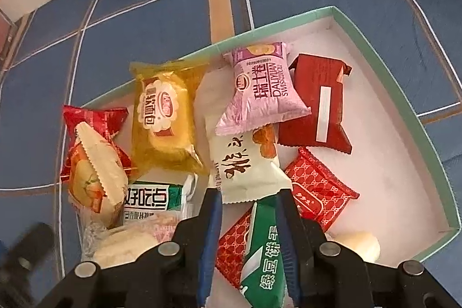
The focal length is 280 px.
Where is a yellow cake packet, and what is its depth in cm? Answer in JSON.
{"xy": [163, 121], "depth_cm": 20.6}
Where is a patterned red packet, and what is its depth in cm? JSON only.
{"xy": [321, 195], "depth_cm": 19.2}
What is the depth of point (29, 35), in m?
0.392
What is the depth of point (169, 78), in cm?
21.6
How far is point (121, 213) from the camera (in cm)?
19.8
